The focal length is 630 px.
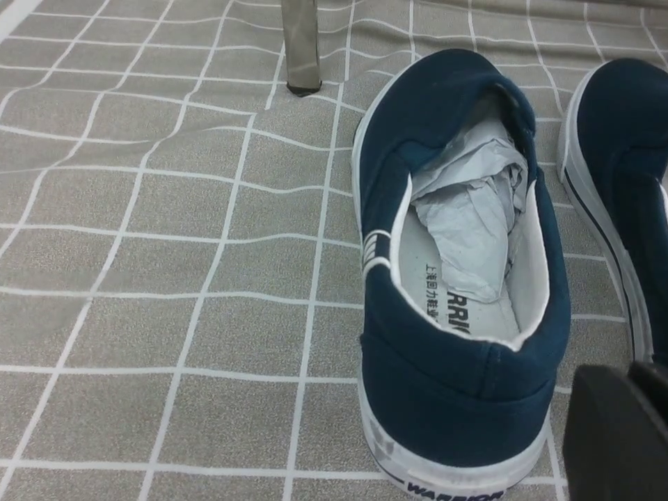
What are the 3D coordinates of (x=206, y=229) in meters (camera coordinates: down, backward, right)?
(-0.010, -0.312, -0.062)

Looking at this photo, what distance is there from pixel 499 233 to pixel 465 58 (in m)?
0.109

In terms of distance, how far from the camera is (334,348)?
26.2 centimetres

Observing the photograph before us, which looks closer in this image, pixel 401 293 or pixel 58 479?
pixel 401 293

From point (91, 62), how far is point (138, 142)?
0.106m

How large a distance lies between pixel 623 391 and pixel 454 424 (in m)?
0.084

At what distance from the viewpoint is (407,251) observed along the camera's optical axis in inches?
10.93

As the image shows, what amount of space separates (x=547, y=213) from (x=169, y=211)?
184mm

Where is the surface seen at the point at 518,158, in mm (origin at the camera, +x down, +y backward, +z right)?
(-39, -261, 78)

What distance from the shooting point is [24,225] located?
1.026 feet

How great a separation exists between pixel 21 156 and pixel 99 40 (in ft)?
0.462

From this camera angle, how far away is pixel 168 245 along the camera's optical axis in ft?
0.998

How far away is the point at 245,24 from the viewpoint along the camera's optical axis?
19.00 inches

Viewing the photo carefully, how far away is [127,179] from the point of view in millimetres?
337

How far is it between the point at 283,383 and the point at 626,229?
163 mm

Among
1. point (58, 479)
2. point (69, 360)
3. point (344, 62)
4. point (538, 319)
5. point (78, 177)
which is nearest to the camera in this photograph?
point (538, 319)

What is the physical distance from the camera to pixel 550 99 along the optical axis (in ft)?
1.342

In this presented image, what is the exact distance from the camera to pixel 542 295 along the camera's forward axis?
0.199 meters

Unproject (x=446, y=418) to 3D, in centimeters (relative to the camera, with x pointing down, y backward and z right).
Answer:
(4.8, -17.8, 3.2)

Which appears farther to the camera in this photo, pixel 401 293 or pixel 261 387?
pixel 261 387

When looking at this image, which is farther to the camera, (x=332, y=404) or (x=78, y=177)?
(x=78, y=177)

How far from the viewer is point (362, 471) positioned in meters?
0.224

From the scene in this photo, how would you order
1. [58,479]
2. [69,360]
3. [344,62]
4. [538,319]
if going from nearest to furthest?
1. [538,319]
2. [58,479]
3. [69,360]
4. [344,62]
